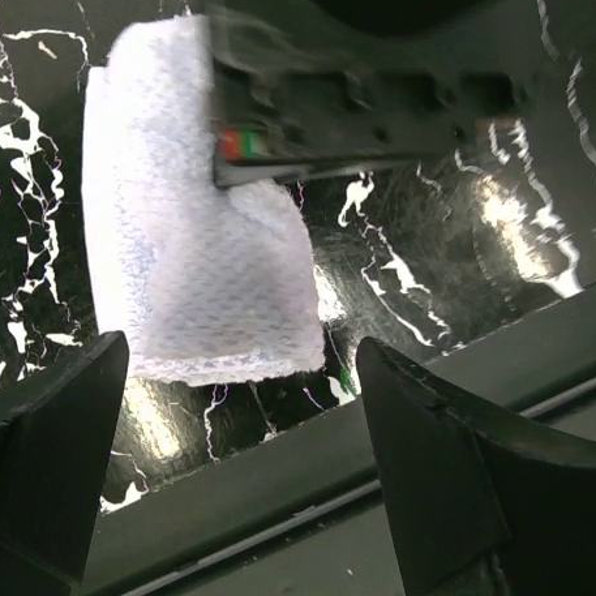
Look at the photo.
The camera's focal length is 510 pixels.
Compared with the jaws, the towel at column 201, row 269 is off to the left.
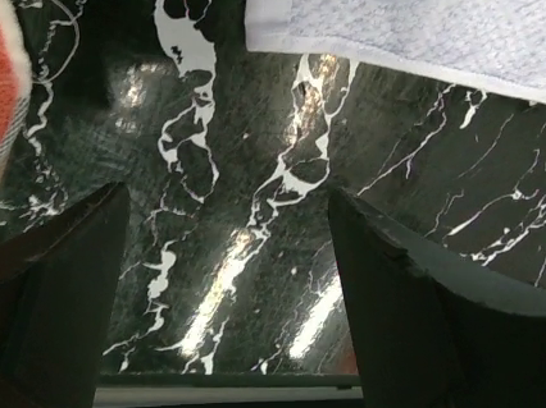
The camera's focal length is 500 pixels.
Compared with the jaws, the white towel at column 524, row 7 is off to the right.
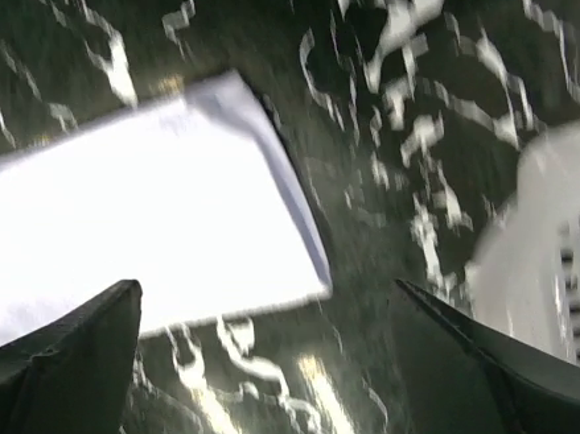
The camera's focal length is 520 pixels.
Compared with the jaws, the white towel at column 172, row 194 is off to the left.
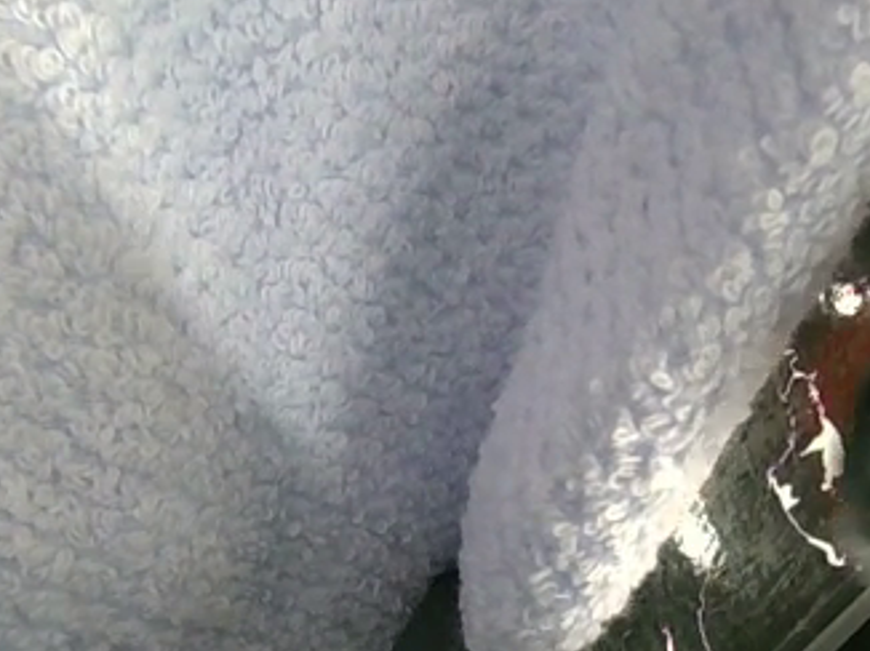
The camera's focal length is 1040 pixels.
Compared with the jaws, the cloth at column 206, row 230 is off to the left.
